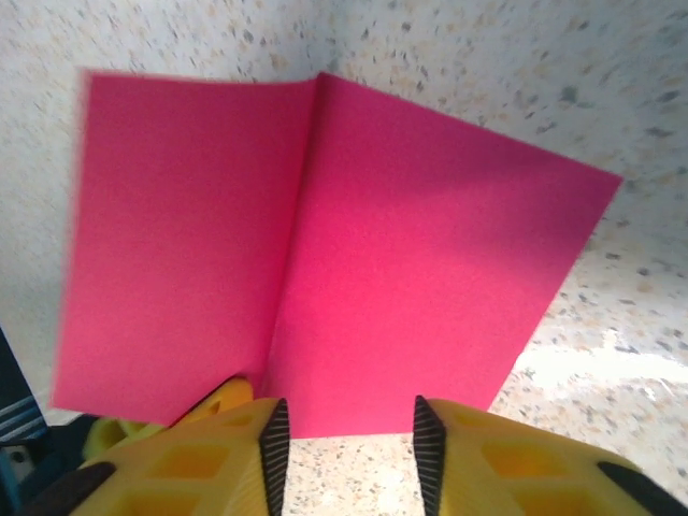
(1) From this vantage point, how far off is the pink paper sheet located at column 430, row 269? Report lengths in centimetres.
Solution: Estimated at 13.8cm.
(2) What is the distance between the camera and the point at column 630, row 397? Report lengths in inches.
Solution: About 4.5in.
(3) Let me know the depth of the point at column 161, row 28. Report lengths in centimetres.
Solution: Roughly 17.9cm from the viewpoint.
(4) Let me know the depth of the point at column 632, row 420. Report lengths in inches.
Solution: 4.6in.
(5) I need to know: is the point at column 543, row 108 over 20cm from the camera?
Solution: No
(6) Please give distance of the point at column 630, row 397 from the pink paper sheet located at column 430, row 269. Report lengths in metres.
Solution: It comes to 0.066m.
